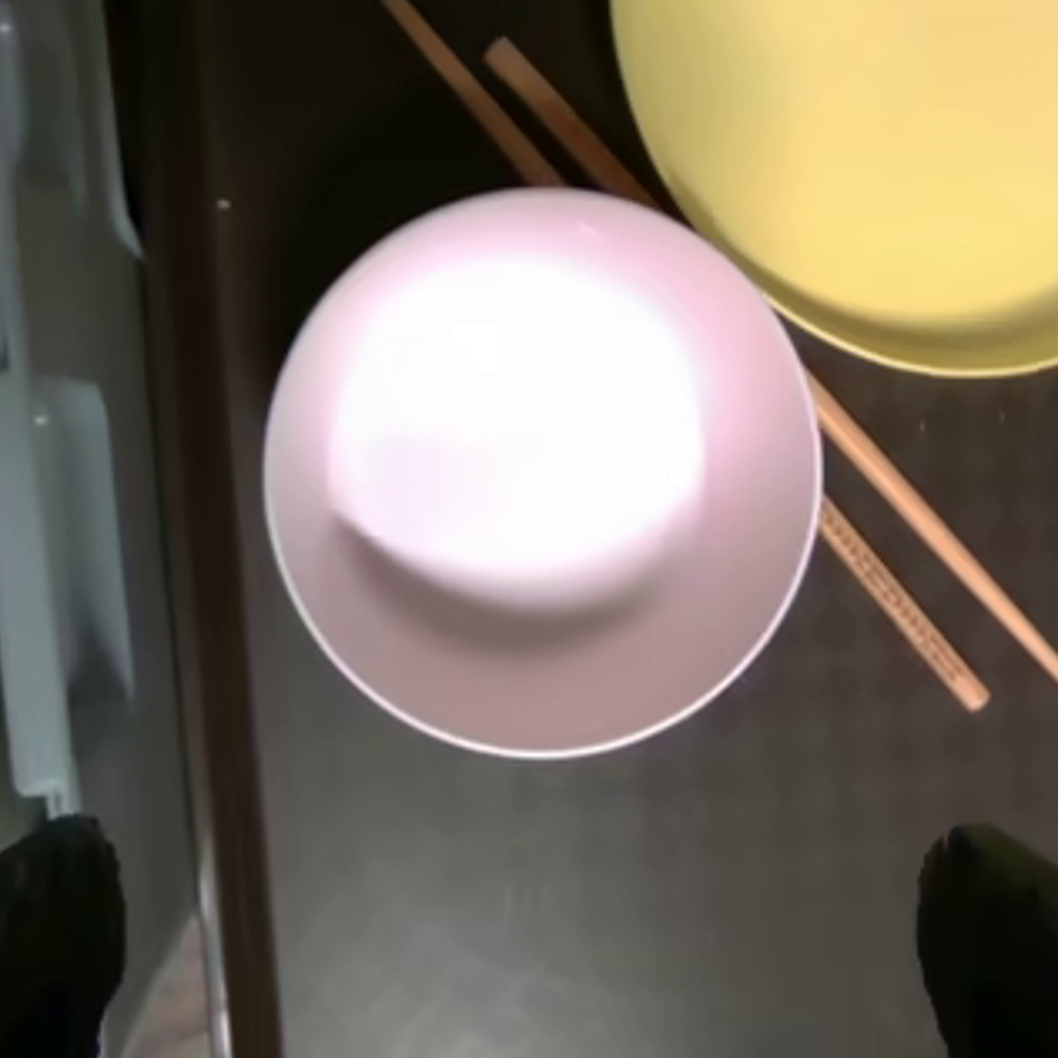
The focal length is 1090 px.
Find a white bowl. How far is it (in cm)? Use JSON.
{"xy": [544, 450], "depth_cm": 27.4}
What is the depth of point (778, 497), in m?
0.246
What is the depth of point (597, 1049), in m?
0.284
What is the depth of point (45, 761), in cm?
16.5
